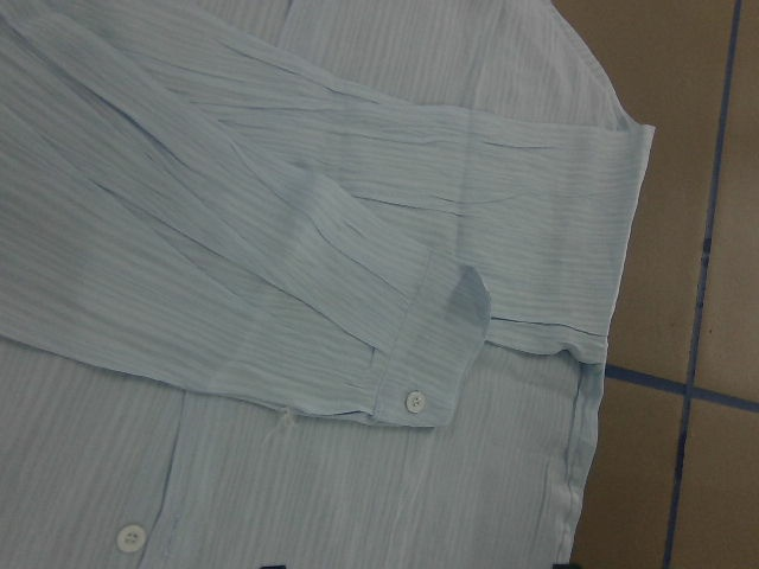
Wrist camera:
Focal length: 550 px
The estimate for the length of the buttoned cuff is 10 cm.
